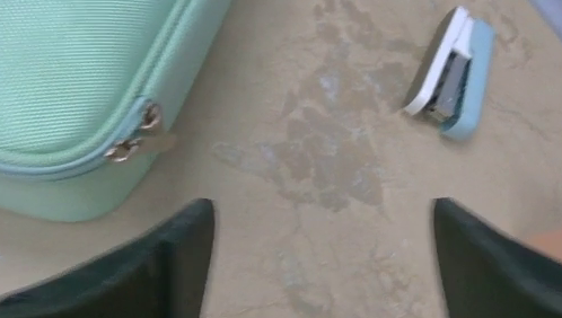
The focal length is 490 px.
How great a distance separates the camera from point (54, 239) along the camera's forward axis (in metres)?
0.266

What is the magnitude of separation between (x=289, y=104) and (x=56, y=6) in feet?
0.519

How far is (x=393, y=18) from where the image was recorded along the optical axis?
38.3 cm

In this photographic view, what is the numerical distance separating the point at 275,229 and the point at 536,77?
27.7 cm

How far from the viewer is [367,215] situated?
31.9 centimetres

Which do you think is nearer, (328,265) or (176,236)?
(176,236)

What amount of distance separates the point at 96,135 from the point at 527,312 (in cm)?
16.8

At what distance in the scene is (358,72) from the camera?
1.167 ft

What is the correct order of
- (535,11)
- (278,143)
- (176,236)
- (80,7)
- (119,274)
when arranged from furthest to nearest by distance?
1. (535,11)
2. (278,143)
3. (80,7)
4. (176,236)
5. (119,274)

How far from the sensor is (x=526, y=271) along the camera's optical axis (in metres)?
0.084

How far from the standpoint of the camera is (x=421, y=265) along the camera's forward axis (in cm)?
31.8

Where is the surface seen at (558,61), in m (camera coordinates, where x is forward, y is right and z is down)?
(0.425, 0.254, -0.090)

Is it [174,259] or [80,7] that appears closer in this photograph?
[174,259]

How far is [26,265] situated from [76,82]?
112 millimetres

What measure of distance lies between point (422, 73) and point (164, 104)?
0.664 ft

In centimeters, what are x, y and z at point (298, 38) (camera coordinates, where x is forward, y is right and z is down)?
(35.1, 1.3, -8.6)

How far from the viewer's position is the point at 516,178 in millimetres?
365

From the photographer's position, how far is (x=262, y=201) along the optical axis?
30.4 cm

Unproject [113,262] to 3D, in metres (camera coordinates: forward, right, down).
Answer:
(0.098, -0.032, 0.020)

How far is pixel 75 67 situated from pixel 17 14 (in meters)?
0.031

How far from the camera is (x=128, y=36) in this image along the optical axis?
0.214m

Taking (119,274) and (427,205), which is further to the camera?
(427,205)

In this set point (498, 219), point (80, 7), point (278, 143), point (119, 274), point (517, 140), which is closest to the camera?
point (119, 274)
